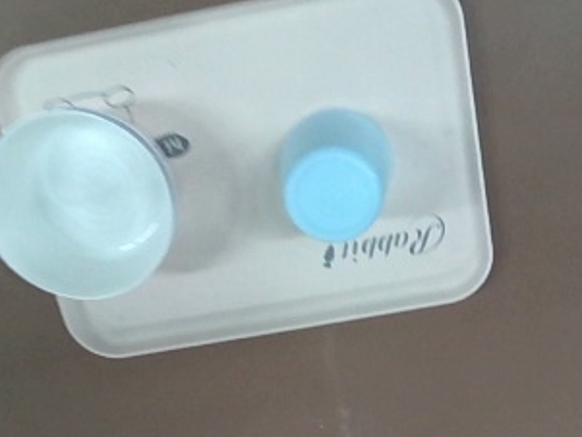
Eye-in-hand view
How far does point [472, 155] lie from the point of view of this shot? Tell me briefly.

Roughly 0.494 m.

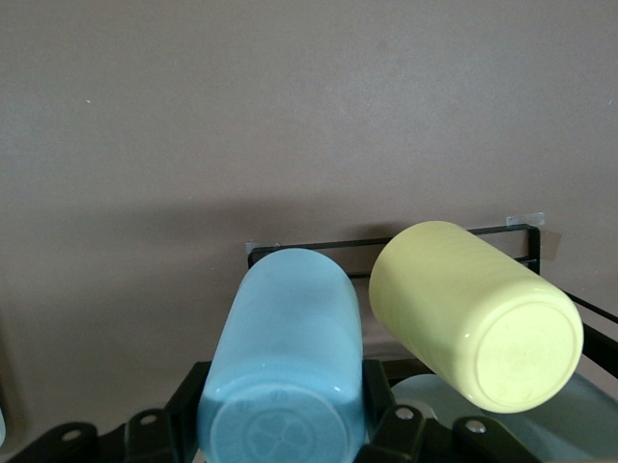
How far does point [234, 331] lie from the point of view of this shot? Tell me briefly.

Roughly 0.143 m.

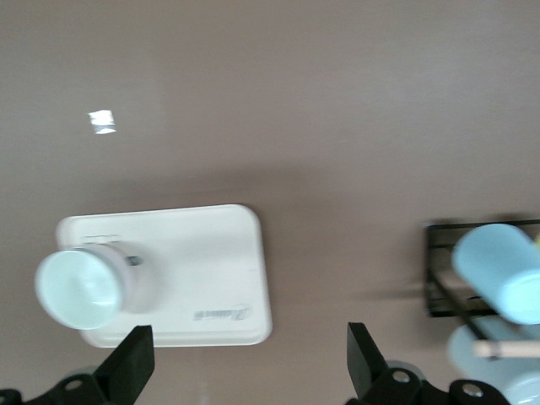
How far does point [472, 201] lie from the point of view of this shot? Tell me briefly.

Roughly 0.423 m.

